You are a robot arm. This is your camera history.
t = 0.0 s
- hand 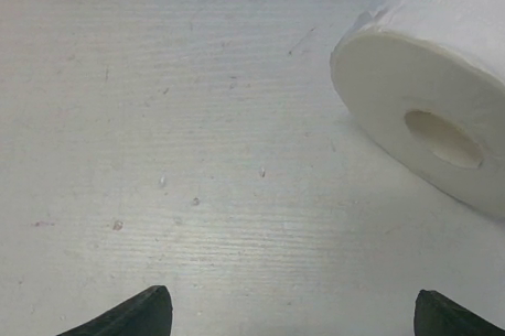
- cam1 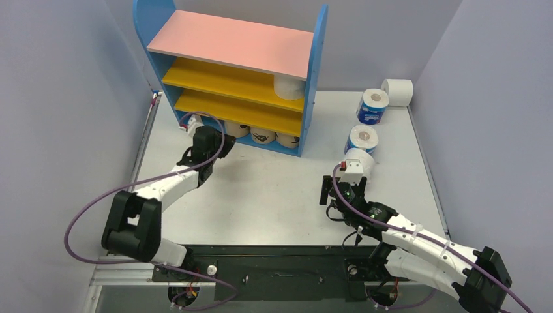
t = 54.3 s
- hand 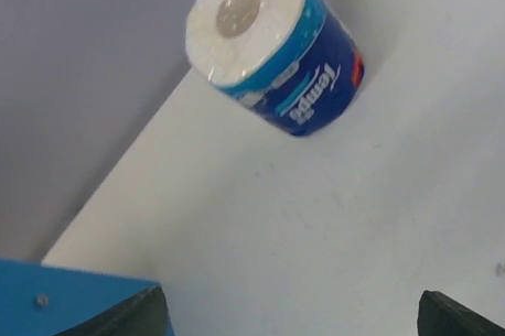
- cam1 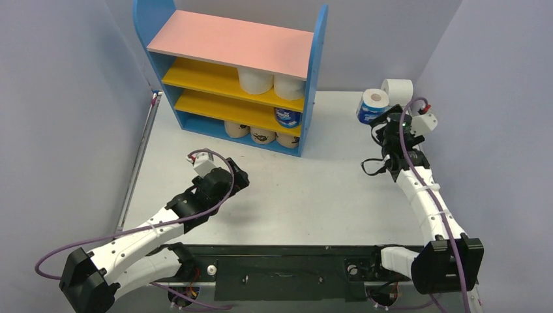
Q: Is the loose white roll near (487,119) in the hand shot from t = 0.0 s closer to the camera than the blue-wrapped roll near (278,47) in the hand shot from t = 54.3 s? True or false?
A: true
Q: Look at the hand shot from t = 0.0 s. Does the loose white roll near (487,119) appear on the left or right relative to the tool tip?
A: right
